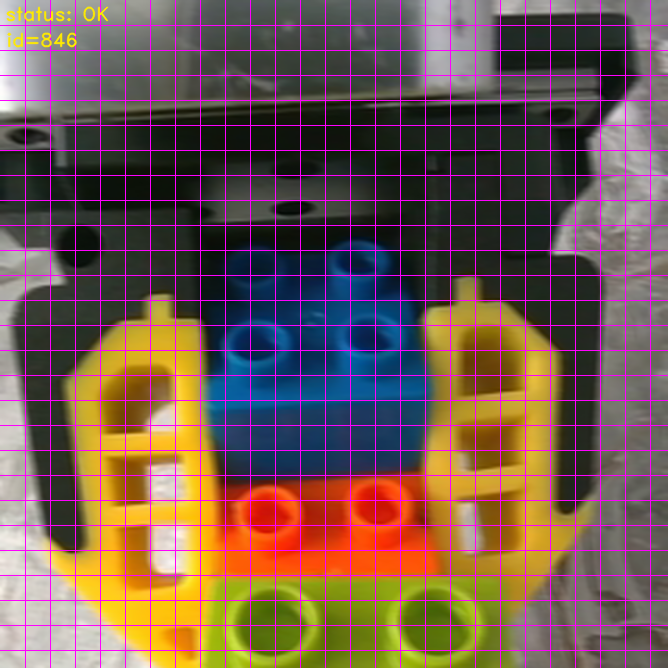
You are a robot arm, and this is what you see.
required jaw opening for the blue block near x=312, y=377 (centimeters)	3.0
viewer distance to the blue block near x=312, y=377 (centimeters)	12.2
